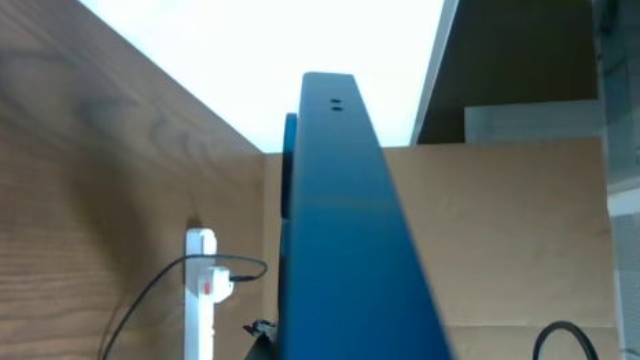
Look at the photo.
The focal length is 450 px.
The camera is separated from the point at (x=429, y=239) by 38 inches.
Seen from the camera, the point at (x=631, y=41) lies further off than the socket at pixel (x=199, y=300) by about 96 inches.
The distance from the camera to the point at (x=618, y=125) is 121 inches.
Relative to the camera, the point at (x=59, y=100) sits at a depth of 16 inches.
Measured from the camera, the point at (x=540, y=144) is 38 inches away.
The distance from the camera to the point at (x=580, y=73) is 40 inches.
